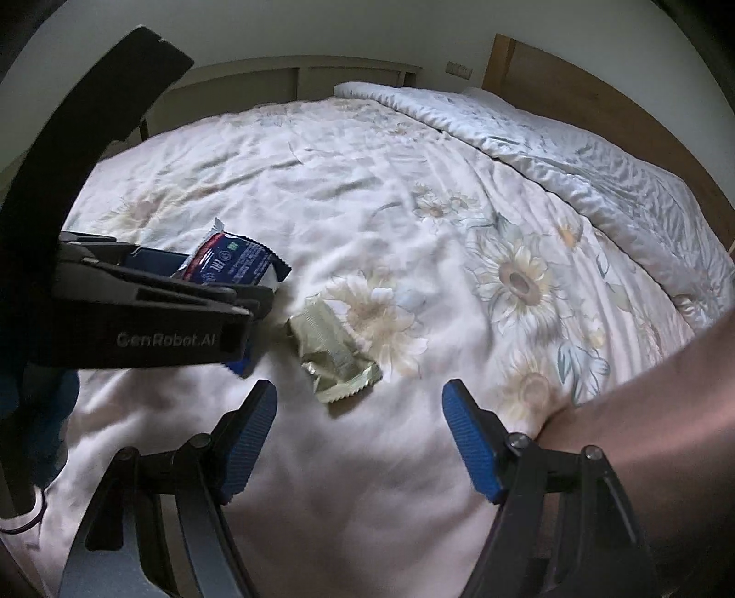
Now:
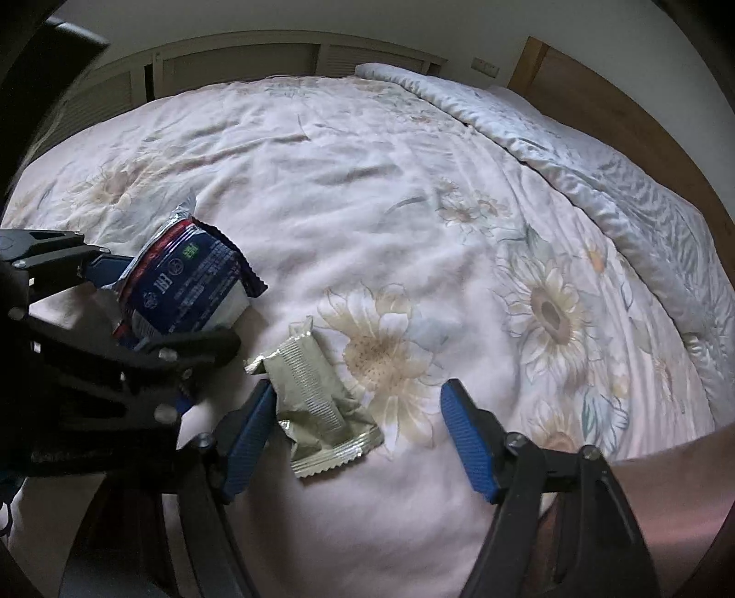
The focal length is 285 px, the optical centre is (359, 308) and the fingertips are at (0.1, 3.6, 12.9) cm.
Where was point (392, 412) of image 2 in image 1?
[386, 355]
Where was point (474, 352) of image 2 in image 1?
[449, 312]
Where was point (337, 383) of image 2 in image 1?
[343, 331]
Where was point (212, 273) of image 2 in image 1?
[252, 259]
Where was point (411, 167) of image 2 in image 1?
[389, 177]
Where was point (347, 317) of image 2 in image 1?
[348, 291]
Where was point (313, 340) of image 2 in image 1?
[324, 305]
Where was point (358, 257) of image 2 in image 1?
[352, 249]
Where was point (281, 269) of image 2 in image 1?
[295, 265]
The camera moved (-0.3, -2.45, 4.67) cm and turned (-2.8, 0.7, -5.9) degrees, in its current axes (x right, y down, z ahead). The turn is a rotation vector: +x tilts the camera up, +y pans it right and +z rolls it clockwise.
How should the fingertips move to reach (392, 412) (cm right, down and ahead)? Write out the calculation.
Same point in image 1: (386, 355)
Lens distortion: small
With the camera's turn undone = (386, 355) rotated by (2.8, -0.7, 5.9) degrees = (378, 343)
Parallax in y = 343 − 412 = -69 px
Pixels from centre = 343 − 308 = 35 px
Depth = (focal length × move down − pixels from centre × move ahead) ÷ parallax = (285 × (-2.45) − 35 × 4.67) ÷ (-69) = (-698.25 − 163.45) ÷ (-69) = -861.7 ÷ (-69) = 12.5 cm
Right of the camera ≈ 1.6 cm
Down from the camera ≈ 4.8 cm
Offset = (right, down, depth) − fingertips = (1.6, 4.8, 12.5) − (0.1, 3.6, 12.9) = (1.5, 1.2, -0.4) cm
Between the fingers? maybe
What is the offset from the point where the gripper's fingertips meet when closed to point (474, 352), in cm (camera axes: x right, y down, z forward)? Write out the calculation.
Same point in image 1: (449, 312)
Lens distortion: small
With the camera's turn undone = (449, 312) rotated by (2.8, -0.7, 5.9) degrees = (445, 307)
Parallax in y = 307 − 352 = -45 px
Pixels from centre = 307 − 308 = -1 px
Depth = (focal length × move down − pixels from centre × move ahead) ÷ parallax = (285 × (-2.45) − (-1) × 4.67) ÷ (-45) = (-698.25 − (-4.67)) ÷ (-45) = -693.58 ÷ (-45) = 15.4 cm
Right of the camera ≈ 6.7 cm
Down from the camera ≈ 2.5 cm
Offset = (right, down, depth) − fingertips = (6.7, 2.5, 15.4) − (0.1, 3.6, 12.9) = (6.6, -1.1, 2.5) cm
Between the fingers? no
